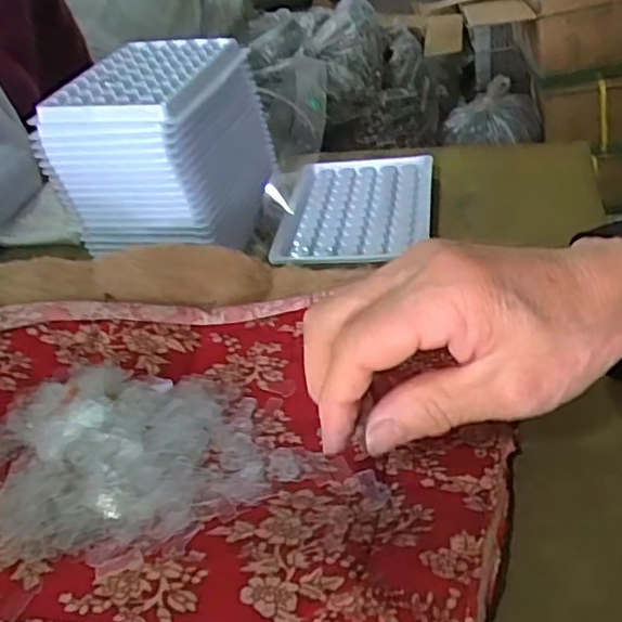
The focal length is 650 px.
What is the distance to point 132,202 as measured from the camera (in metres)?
0.401

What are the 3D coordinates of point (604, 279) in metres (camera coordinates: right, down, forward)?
(0.102, -0.011, 0.228)

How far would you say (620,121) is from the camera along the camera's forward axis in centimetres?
162.7

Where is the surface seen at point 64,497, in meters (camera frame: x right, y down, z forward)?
(-0.104, 0.079, 0.275)

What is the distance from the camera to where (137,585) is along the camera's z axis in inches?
9.36

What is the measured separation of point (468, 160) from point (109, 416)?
327mm

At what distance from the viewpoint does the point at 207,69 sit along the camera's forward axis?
1.341 feet

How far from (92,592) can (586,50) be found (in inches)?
63.51

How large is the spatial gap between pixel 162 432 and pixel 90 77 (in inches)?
9.76

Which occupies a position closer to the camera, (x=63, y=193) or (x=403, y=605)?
(x=403, y=605)

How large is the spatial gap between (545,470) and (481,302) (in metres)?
0.093

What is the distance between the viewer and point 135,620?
229 mm

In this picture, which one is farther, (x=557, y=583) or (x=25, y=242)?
(x=25, y=242)

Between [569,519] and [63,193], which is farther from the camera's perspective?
[63,193]

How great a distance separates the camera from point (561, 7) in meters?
1.524

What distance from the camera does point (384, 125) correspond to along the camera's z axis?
1627 mm

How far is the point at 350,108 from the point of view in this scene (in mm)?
1573

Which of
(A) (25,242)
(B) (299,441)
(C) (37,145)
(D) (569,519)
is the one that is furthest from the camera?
(A) (25,242)

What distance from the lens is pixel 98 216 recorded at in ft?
1.362

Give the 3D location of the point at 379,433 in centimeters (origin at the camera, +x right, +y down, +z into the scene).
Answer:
(2.6, 4.6, 24.2)

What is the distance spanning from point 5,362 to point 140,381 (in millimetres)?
70

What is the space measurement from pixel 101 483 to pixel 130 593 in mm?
56

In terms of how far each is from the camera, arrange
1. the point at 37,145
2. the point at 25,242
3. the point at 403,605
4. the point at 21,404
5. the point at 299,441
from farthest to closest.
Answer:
1. the point at 25,242
2. the point at 37,145
3. the point at 21,404
4. the point at 299,441
5. the point at 403,605
